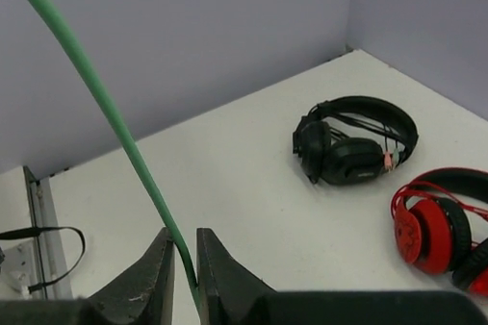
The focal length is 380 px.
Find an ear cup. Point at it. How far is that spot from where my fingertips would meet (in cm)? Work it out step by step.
Where the fingertips would meet: pixel (184, 235), depth ≈ 14.9 cm
Ear cup: pixel (455, 215), depth ≈ 40.5 cm
Forward = object depth - fingertip depth = 40.5 - 14.9 = 25.6 cm
Right of the fingertips ≈ 28.9 cm
Down from the fingertips ≈ 2.0 cm
Straight-line distance = √(forward² + right² + down²) = √(25.6² + 28.9² + 2.0²) = 38.7 cm
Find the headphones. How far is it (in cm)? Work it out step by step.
Pixel: (335, 158)
Opposite edges: (293, 140), (417, 140)
Apparent size = 417 - 293 = 124 px
True size ≈ 18.1 cm
Distance from the camera = focal length × true size / apparent size = 380 × 18.1 / 124 = 55.5 cm
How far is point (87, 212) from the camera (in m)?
0.625
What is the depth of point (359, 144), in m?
0.520
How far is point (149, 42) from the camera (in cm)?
67.1
